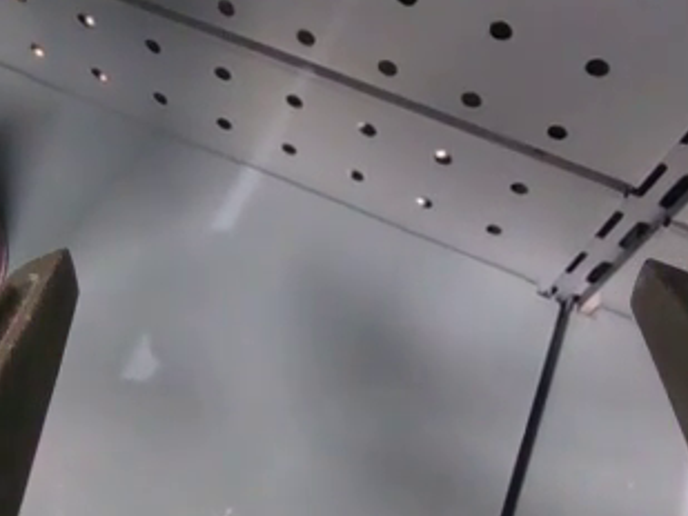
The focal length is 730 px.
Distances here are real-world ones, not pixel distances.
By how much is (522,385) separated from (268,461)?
0.094 meters

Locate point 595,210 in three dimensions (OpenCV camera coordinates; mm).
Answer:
(79, -15, 234)

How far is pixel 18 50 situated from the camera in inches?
10.47

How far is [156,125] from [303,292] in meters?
0.085

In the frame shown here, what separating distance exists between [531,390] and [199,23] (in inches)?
6.54

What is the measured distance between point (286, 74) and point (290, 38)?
0.015 meters

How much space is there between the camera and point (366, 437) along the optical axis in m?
0.240

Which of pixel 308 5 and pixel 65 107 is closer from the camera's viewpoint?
pixel 308 5

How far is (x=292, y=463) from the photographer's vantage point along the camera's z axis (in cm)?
23.1

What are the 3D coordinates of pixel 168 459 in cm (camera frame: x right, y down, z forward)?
(-5.6, 6.4, 22.4)

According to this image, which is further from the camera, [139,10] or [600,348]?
[600,348]

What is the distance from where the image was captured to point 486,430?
0.813 ft

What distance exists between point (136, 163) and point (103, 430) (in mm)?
104

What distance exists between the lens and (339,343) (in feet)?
0.836

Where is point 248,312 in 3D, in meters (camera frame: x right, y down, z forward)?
(-0.034, 0.020, 0.255)

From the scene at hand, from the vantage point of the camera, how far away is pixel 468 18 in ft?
0.635

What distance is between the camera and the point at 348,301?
0.263 meters

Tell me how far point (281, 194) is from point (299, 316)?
51mm

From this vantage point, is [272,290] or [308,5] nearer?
[308,5]

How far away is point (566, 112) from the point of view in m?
0.207

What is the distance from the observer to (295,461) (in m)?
0.231
